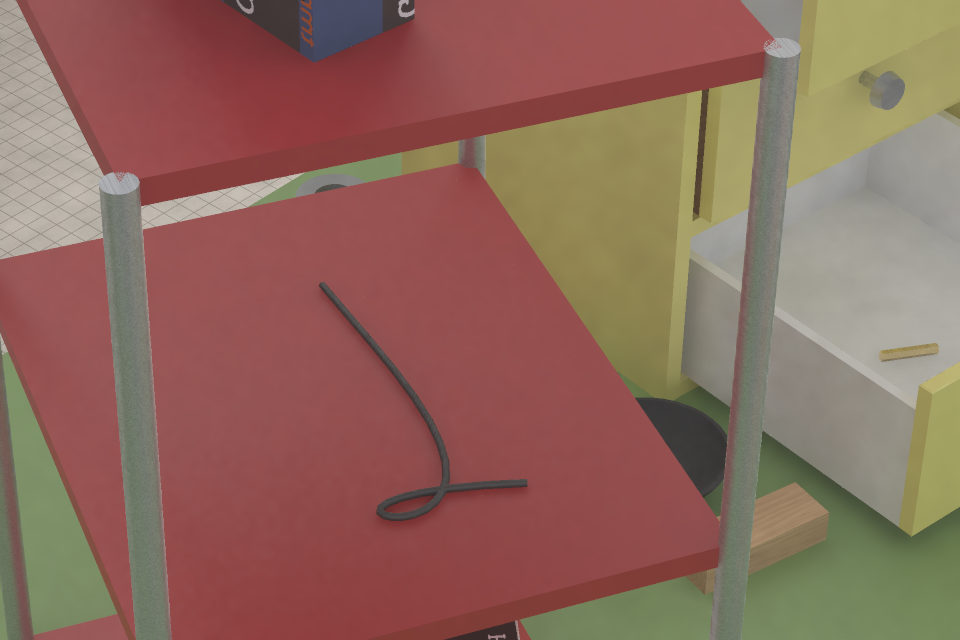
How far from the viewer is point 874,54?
1.815 m

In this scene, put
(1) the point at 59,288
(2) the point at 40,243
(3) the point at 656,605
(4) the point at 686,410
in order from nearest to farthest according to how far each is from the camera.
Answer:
(1) the point at 59,288 → (3) the point at 656,605 → (4) the point at 686,410 → (2) the point at 40,243

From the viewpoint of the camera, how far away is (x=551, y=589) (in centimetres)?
140.5

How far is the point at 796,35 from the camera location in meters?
1.777

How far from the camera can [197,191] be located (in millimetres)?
1178

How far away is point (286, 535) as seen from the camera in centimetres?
143.3

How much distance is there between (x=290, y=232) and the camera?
5.387ft

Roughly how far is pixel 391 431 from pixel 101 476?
156mm

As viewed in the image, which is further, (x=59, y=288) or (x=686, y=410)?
(x=686, y=410)

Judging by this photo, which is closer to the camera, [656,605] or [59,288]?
[59,288]

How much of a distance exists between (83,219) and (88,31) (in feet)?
7.213

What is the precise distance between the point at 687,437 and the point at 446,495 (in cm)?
53.2

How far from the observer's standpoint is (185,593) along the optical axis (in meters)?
1.398

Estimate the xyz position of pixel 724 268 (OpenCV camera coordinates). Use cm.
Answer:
(18.4, -3.9, 211.6)

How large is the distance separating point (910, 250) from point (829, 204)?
0.081m

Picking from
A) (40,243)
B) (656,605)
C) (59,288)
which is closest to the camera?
(59,288)

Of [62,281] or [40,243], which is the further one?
[40,243]

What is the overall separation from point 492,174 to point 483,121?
0.858 metres

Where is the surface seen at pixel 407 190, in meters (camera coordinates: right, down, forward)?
(-0.043, -0.077, 1.678)

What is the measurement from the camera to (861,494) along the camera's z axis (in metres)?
1.911

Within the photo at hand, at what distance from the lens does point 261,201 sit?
2.205 m

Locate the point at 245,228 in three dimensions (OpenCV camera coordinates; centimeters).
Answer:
(-13.7, -5.4, 164.4)

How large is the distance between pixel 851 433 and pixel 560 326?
386 mm
